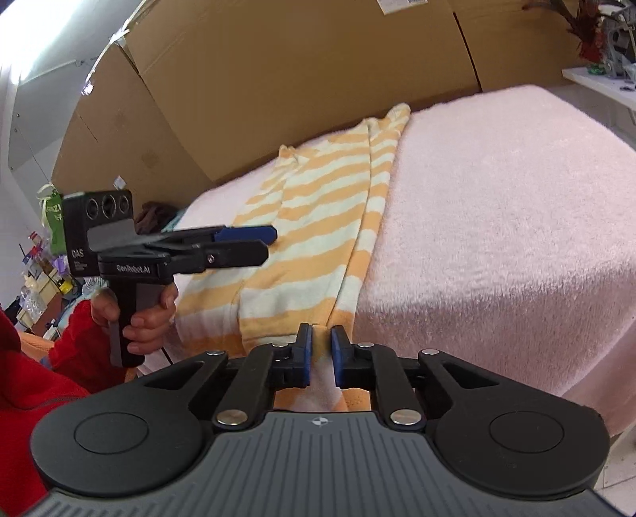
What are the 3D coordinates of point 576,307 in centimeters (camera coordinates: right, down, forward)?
(14.3, 2.5, 12.0)

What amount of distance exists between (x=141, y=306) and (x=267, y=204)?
202 millimetres

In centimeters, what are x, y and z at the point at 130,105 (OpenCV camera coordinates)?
(-49.2, -40.4, 56.1)

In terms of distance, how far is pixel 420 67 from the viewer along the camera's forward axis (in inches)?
15.70

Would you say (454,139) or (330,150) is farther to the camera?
(330,150)

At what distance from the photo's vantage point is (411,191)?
248mm

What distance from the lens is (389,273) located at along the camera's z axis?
0.187m

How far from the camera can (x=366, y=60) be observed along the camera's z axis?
0.413 meters

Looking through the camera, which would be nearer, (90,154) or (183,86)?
(183,86)

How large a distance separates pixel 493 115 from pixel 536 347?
0.293 m

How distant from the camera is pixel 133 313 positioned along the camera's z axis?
8.52 inches

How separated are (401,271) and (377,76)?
1.343 ft

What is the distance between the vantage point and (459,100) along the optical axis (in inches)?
15.28

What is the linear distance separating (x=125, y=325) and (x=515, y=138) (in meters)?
0.412

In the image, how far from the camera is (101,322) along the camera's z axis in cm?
22.6

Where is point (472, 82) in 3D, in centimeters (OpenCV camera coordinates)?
(25.6, -30.9, 39.0)

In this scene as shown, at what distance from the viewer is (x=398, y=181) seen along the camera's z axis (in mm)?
272

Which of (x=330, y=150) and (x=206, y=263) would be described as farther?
(x=330, y=150)

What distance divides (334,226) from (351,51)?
1.203ft

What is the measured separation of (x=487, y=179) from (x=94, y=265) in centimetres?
32.4

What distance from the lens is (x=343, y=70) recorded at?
1.427 feet

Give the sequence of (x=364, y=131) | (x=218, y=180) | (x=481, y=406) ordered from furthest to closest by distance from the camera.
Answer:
(x=218, y=180)
(x=364, y=131)
(x=481, y=406)

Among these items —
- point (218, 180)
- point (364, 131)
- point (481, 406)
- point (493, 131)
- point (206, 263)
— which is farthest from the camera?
point (218, 180)
